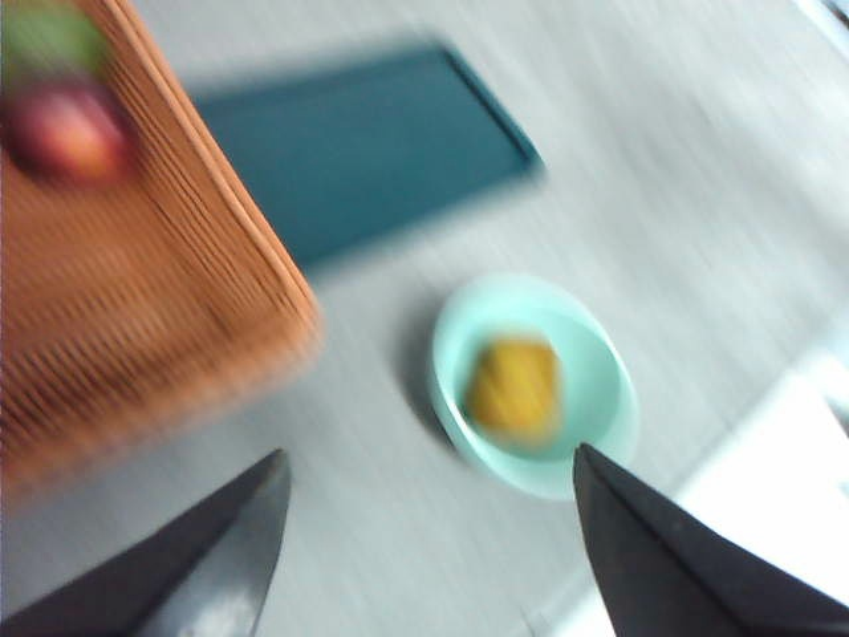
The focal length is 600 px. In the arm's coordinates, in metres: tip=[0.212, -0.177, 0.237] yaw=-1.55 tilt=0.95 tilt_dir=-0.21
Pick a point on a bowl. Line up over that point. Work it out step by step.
Bowl: at (508, 304)
Where the gripper would land: (304, 601)
Error right in the picture ≈ 0.109 m
Error up in the picture ≈ 0.178 m
Picture right, in the arm's axes = (cos(yaw), sin(yaw)) = (cos(-1.55), sin(-1.55)) = (0.021, -1.000)
Picture up, in the arm's axes = (-sin(yaw), cos(yaw)) = (1.000, 0.021)
Move = error right × picture right + error up × picture up = 0.109 × (0.021, -1.000) + 0.178 × (1.000, 0.021) = (0.180, -0.105) m
Goal = tip + move = (0.212, -0.177) + (0.180, -0.105) = (0.392, -0.282) m
Length of the move = √(0.180² + (-0.105)²) = 0.208 m
Lined up already (within 0.02 m)? 0.208 ≥ 0.02, so no
